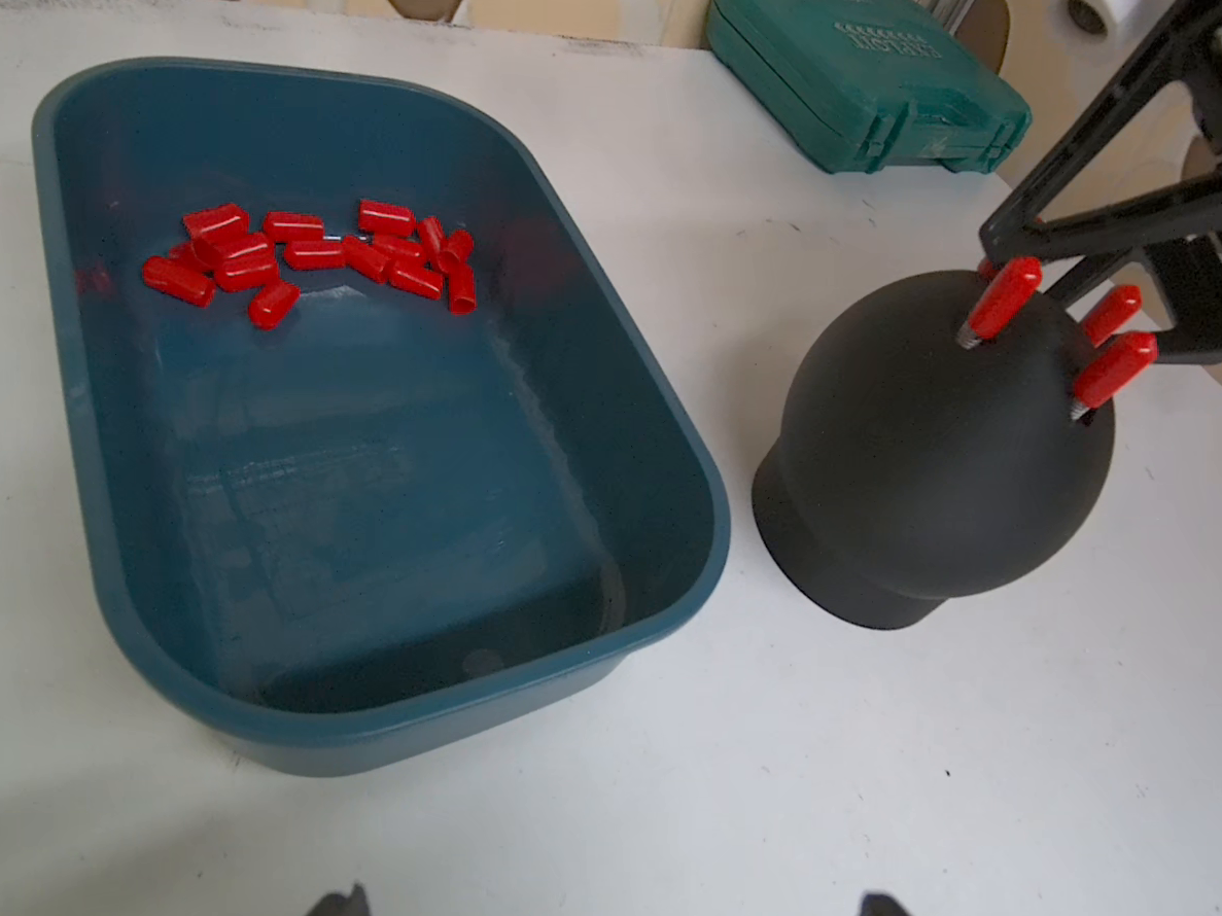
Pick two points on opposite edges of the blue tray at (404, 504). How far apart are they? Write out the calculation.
True span: about 16.9 cm
Edges: (72, 445), (645, 346)
Span in the image = sqrt((645 - 72)^2 + (445 - 346)^2) = 581 px
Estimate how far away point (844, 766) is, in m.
0.255
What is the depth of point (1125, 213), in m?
0.216
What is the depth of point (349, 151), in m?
0.297
